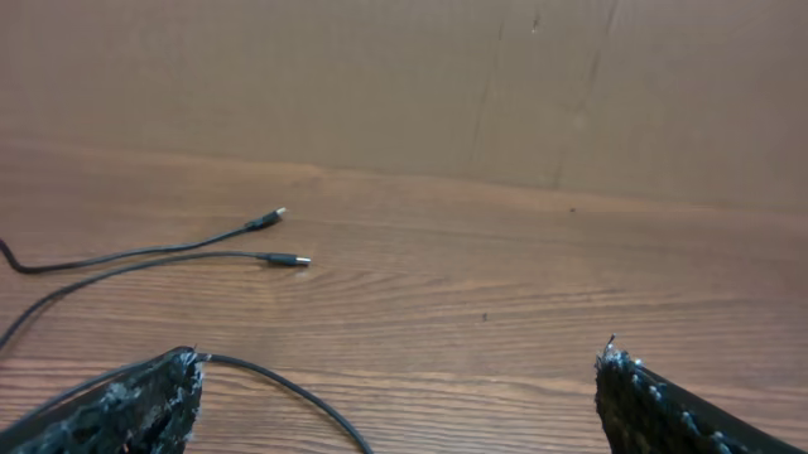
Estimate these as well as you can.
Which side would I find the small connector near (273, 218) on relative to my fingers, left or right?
Left.

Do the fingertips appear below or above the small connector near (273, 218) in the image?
Below.

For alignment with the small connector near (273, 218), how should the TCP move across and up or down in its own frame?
0.147 m left, then 0.119 m down.

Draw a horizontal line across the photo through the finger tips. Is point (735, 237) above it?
Yes.

